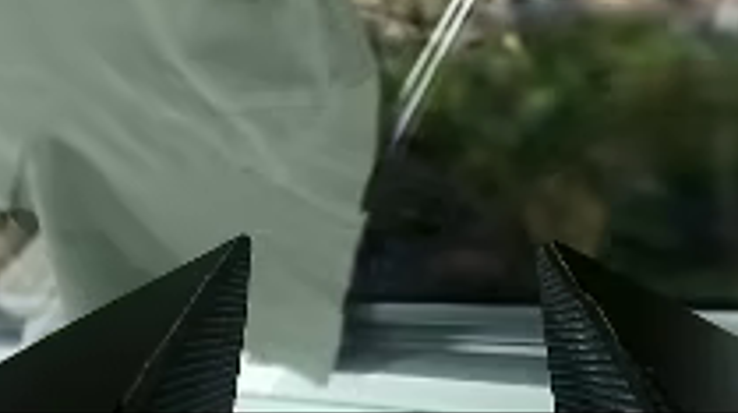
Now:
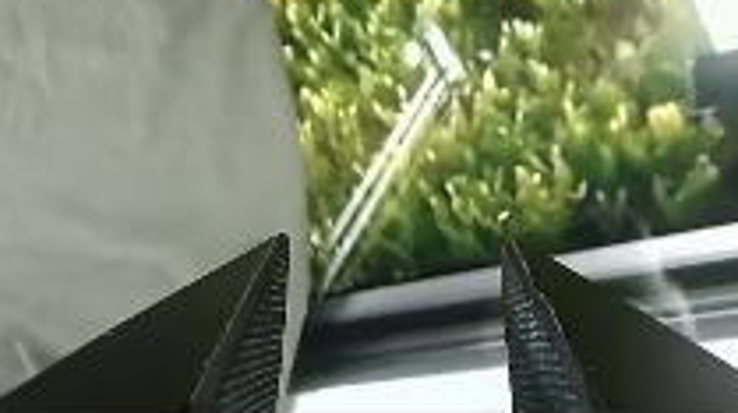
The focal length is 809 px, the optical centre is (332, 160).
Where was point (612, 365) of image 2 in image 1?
on the gripper
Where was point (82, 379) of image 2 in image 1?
on the gripper
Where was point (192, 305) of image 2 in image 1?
on the gripper
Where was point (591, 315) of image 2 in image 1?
on the gripper
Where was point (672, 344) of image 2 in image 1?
on the gripper
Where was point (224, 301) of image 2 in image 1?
on the gripper
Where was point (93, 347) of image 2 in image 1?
on the gripper
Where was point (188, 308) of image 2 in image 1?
on the gripper
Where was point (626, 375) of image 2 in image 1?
on the gripper
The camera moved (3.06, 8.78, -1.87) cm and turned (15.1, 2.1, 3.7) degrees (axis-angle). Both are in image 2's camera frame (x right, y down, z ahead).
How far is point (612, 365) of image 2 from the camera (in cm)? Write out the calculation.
Same point in image 1: it moves with the camera, so can't triangulate
Estimated depth ≈ 12.7 cm
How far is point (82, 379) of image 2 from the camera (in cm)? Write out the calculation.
Same point in image 1: it moves with the camera, so can't triangulate
Estimated depth ≈ 10.9 cm
